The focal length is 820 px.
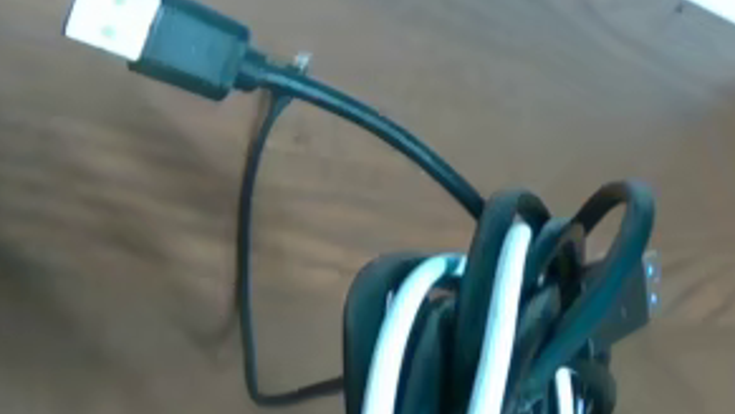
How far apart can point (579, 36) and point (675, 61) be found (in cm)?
14.1

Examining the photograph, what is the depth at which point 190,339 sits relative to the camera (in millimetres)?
345

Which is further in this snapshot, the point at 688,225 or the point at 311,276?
the point at 688,225

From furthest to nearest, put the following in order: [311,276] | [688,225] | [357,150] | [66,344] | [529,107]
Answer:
[688,225]
[529,107]
[357,150]
[311,276]
[66,344]

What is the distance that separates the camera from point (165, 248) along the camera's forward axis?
356mm

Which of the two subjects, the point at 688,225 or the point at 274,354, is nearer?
the point at 274,354

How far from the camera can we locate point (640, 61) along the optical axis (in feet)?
2.272

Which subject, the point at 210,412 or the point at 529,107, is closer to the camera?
the point at 210,412

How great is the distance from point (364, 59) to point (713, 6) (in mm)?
504

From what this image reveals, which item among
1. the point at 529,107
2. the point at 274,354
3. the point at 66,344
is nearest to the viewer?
the point at 66,344

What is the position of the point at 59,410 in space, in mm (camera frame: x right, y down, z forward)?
(-114, 76, 302)

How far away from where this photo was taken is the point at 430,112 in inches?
19.64

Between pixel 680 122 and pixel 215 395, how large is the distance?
1.659ft

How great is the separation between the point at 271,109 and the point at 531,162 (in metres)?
0.199

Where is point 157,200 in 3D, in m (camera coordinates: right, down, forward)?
(-0.092, -0.002, 0.363)

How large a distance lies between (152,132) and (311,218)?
87 millimetres

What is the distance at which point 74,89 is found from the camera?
36.1 centimetres

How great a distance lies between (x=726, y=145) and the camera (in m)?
0.731

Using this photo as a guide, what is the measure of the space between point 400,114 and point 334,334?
0.495 ft

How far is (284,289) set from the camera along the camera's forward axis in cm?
38.3

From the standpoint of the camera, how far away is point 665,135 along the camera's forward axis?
0.670 m

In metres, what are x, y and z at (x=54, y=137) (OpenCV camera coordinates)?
(-0.131, -0.029, 0.347)

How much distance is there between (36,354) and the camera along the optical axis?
0.306 m
